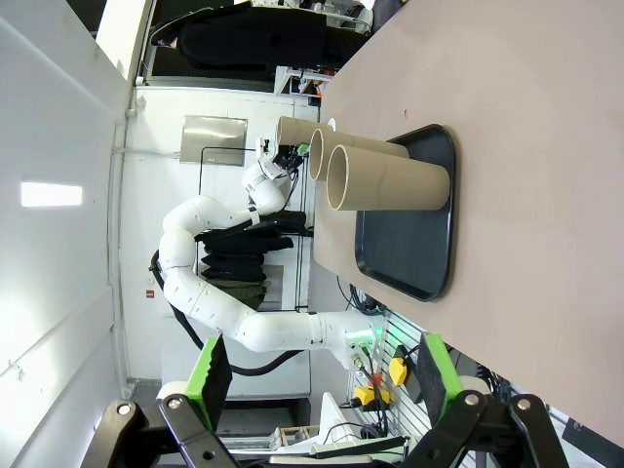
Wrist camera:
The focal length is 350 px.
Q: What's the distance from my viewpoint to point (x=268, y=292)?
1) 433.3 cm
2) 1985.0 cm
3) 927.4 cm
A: 1) 433.3 cm
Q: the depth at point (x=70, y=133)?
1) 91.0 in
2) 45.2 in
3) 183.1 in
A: 1) 91.0 in
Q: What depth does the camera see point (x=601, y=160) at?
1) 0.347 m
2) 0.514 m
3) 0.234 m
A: 3) 0.234 m
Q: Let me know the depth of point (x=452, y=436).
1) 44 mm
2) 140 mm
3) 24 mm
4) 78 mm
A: 4) 78 mm
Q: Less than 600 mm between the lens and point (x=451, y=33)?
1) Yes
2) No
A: 1) Yes
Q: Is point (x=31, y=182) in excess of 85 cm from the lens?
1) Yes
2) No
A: 1) Yes
